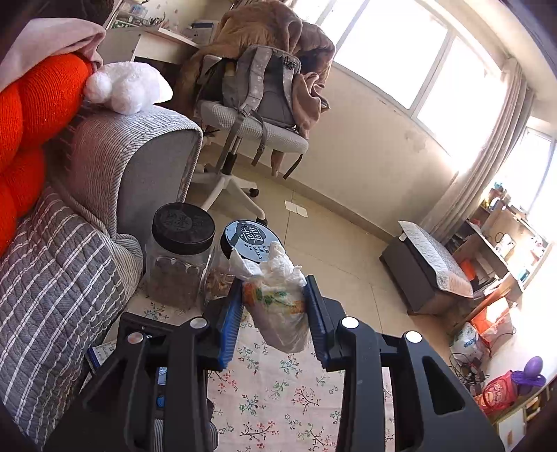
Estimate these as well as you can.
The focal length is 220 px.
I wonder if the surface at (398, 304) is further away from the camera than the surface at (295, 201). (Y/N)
N.
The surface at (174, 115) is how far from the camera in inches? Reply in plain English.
Roughly 10.6 inches.
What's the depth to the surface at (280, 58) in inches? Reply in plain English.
It's roughly 28.2 inches from the lens.
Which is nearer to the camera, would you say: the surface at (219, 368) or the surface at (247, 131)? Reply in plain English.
Looks like the surface at (219, 368).
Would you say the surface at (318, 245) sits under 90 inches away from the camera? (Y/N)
Y.
